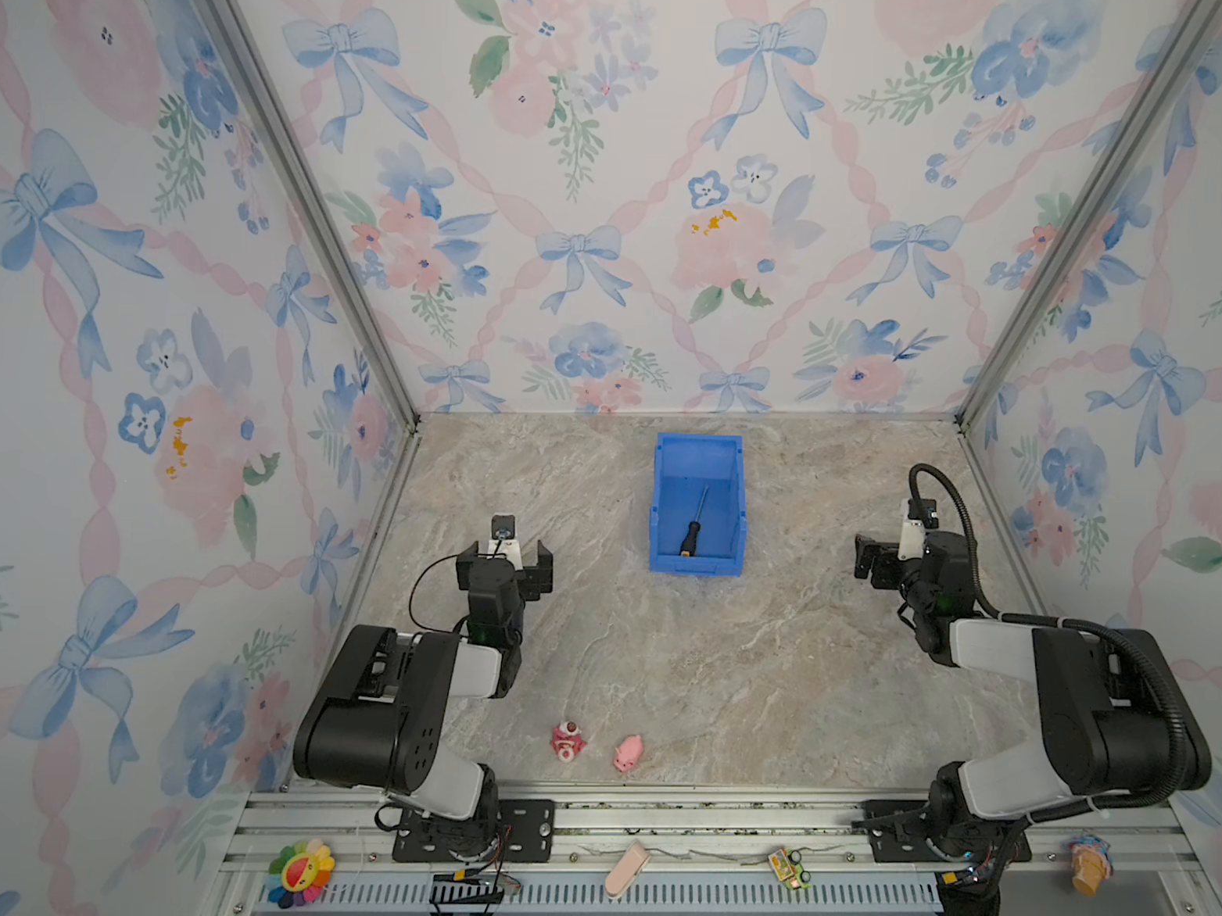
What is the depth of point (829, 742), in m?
0.828
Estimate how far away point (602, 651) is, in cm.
91.2
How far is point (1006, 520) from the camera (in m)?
1.122
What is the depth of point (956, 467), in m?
1.144
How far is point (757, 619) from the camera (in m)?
0.945
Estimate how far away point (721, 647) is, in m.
0.917
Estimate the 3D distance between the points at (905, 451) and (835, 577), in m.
0.343
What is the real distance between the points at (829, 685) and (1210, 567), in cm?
49.1
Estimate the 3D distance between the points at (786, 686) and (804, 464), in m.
0.446
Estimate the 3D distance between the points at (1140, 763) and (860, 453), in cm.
77.1
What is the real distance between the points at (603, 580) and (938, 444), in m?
0.731
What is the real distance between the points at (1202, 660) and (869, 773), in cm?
43.5
